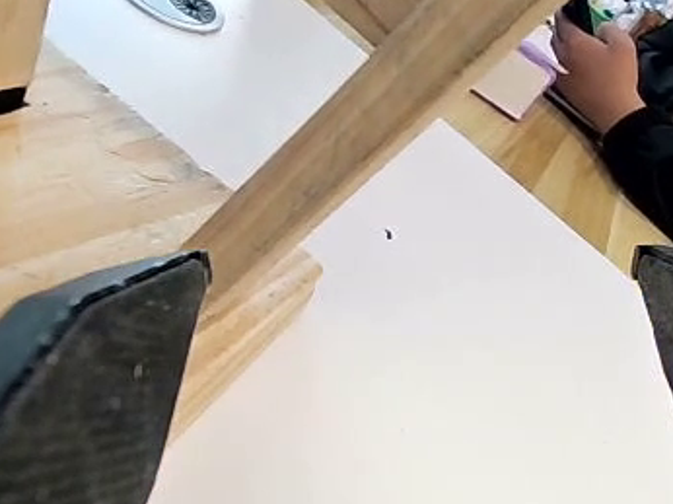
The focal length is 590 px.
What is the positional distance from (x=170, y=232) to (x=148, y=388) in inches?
5.29

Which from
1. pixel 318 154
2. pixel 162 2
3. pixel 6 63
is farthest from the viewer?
pixel 162 2

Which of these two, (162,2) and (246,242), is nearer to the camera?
(246,242)

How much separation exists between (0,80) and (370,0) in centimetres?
13.6

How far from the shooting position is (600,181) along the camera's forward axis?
628 millimetres

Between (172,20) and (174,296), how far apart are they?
31.4 centimetres

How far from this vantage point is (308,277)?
0.238 meters

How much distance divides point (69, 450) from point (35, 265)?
13.1cm

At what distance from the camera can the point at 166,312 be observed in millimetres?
88

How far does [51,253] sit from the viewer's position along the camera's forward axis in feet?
0.617

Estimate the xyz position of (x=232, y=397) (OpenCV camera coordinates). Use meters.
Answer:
(-0.035, 0.050, 0.209)

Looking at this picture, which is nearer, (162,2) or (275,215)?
(275,215)

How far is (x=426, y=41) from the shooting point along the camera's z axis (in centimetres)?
12.2

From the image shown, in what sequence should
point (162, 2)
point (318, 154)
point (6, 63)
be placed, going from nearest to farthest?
point (318, 154) → point (6, 63) → point (162, 2)

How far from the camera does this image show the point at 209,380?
19.1 cm

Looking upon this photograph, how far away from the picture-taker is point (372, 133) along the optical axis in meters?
0.134

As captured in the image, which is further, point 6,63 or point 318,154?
point 6,63

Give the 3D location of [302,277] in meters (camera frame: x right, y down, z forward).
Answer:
(-0.013, 0.010, 0.235)

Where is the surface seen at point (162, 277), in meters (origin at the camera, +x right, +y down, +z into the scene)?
(-0.024, 0.004, 0.087)

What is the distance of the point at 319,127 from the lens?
14.0cm

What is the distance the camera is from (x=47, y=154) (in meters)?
0.215

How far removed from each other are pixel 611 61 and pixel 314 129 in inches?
25.18

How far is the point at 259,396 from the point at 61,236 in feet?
0.270
